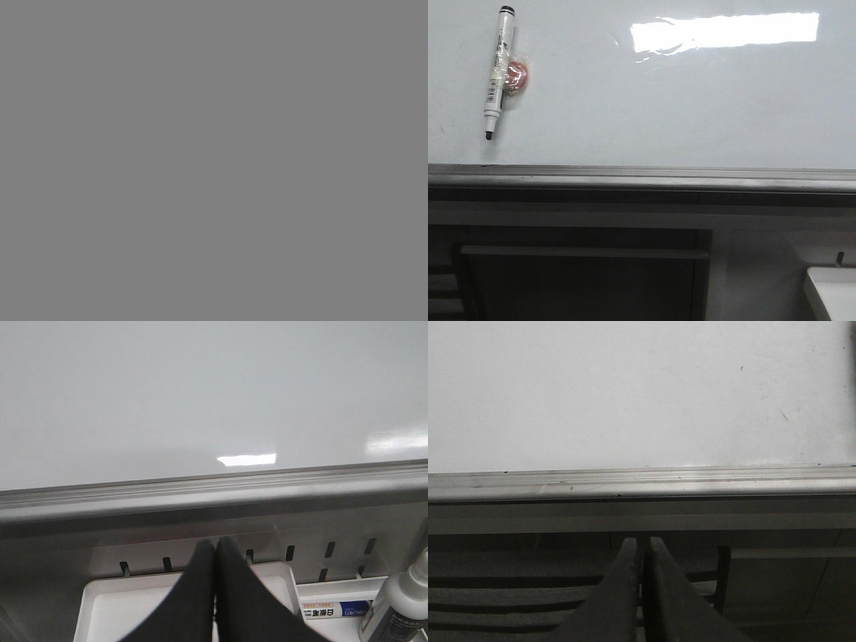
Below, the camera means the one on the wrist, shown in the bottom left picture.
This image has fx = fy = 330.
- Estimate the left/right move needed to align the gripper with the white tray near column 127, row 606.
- Left 8.4 centimeters.
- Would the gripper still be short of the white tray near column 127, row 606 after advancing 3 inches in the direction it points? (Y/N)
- Y.
